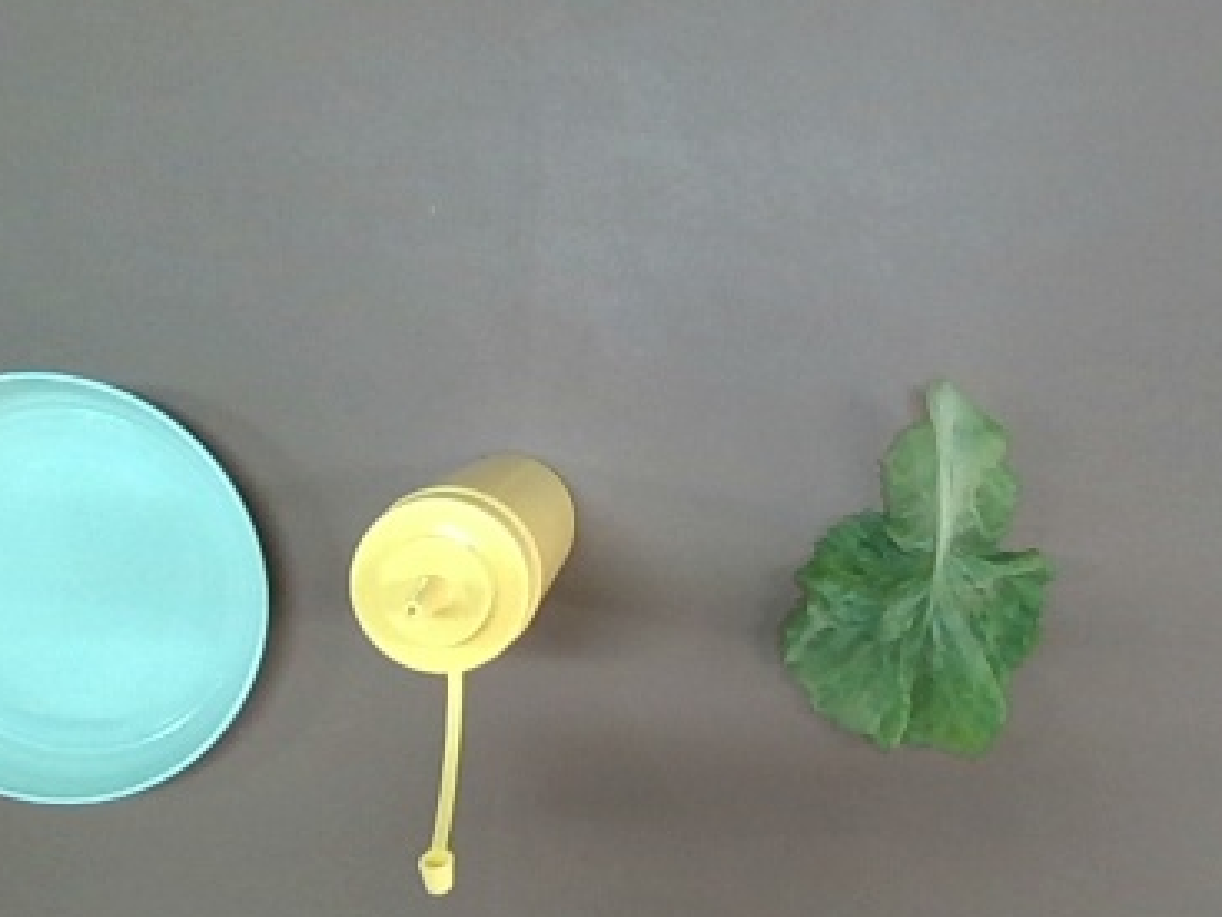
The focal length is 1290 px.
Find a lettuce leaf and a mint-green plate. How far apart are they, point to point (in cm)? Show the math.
Lettuce leaf: pixel (914, 619), depth ≈ 58.5 cm
Mint-green plate: pixel (44, 556), depth ≈ 59.1 cm
Offset in the image plane ≈ 40.2 cm
Depth offset = 59.1 - 58.5 = 0.6 cm
Total distance = √(offset in the image plane² + depth offset²) = √(40.2² + 0.6²) = 40.2 cm
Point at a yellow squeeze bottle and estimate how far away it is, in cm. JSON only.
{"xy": [459, 563], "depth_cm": 42.7}
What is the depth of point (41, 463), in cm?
58.3
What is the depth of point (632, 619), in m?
0.603
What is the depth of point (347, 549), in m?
0.598
